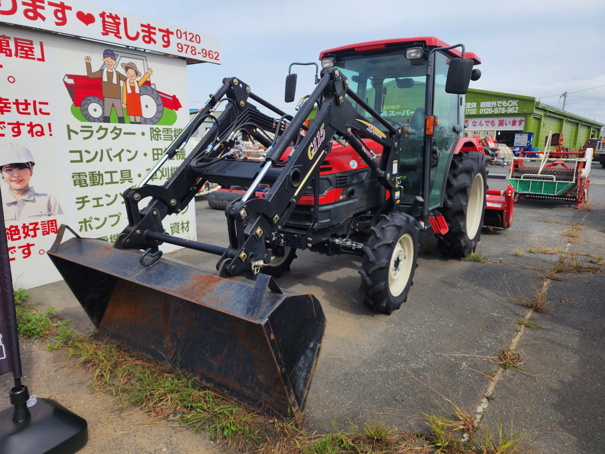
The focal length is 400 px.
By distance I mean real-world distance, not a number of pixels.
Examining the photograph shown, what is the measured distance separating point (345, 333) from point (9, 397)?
232cm

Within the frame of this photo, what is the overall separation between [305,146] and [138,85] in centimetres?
339

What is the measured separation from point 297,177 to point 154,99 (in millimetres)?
3470

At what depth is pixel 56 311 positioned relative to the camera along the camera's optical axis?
12.6 feet

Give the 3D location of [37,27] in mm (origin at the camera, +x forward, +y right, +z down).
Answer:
(4117, -2733, -2055)

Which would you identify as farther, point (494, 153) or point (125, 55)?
point (494, 153)

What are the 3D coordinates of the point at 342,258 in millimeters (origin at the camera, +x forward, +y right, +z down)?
(5477, 553, 427)

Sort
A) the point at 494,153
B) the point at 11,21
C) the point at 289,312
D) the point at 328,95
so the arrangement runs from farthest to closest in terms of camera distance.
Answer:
the point at 494,153, the point at 11,21, the point at 328,95, the point at 289,312

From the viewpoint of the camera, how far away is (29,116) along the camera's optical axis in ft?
13.9

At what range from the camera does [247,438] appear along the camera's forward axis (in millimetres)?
2180

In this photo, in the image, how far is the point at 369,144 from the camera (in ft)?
13.6

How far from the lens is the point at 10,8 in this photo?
3.91m

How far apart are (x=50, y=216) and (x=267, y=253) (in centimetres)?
324

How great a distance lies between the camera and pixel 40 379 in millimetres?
2811

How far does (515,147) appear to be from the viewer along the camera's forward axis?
25.0m

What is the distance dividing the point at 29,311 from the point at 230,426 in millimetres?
2734

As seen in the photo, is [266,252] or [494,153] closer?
[266,252]

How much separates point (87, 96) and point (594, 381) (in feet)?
18.2

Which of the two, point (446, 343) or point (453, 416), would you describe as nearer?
point (453, 416)

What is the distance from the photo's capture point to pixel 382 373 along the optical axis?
9.27 feet

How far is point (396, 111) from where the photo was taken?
4.25 m

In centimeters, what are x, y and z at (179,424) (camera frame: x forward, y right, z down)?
(235, -72, 116)

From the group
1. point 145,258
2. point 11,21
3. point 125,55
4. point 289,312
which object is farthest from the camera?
point 125,55
